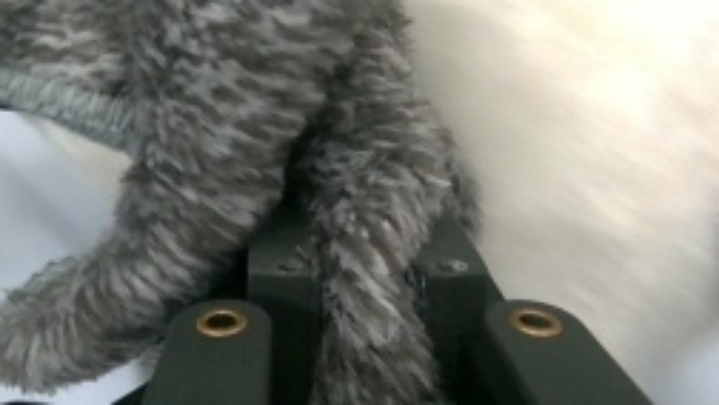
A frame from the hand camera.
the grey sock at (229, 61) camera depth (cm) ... 7.8
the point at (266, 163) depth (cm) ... 8.4
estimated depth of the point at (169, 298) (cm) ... 8.6
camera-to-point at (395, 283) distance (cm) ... 8.0
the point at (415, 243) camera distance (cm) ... 8.4
